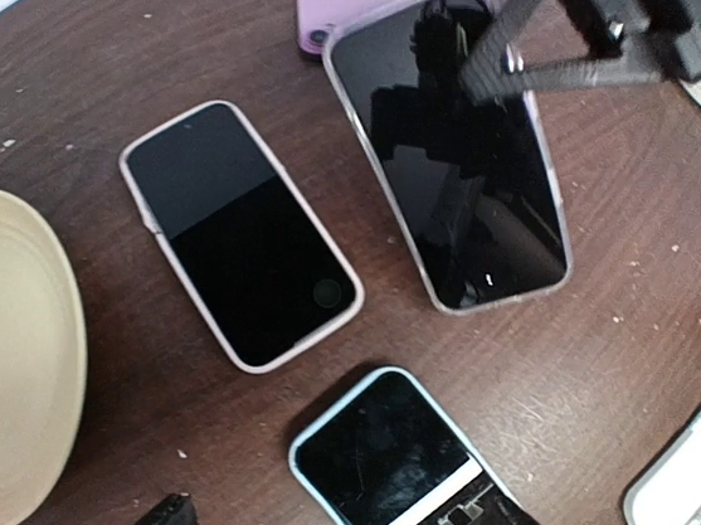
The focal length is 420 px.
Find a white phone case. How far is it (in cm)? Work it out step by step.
Position in the image: (151, 224)
Edge pixels: (176, 273), (300, 194)
Span in the image = sqrt((300 - 176)**2 + (273 - 194)**2) = 147 px
Actual span ~ 7.7 cm
Distance from the camera = focal length * actual span / span in the image = 420 * 7.7 / 147 = 22.0 cm
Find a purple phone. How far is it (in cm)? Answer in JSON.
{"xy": [321, 10], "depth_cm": 25.5}
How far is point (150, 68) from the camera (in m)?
0.24
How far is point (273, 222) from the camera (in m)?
0.22
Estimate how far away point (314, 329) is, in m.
0.21
